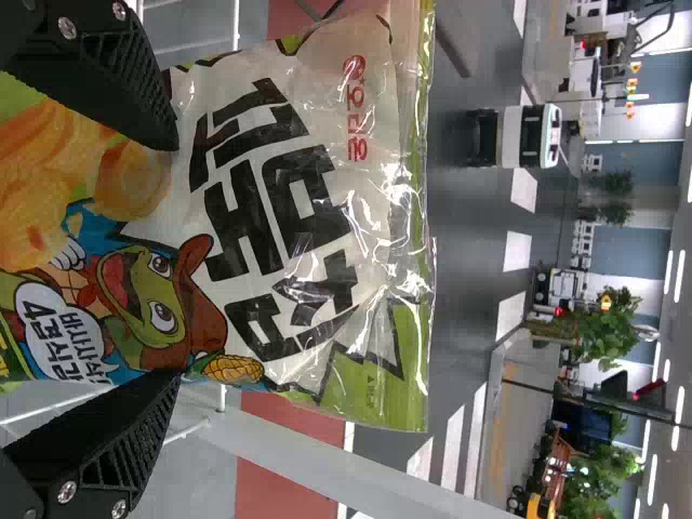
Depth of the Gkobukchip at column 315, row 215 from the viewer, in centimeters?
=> 15 cm
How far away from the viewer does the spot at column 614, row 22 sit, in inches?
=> 242 in
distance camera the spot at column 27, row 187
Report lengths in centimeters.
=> 18 cm
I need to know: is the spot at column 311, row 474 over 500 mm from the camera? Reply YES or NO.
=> NO
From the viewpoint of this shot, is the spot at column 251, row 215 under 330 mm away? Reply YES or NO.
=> YES
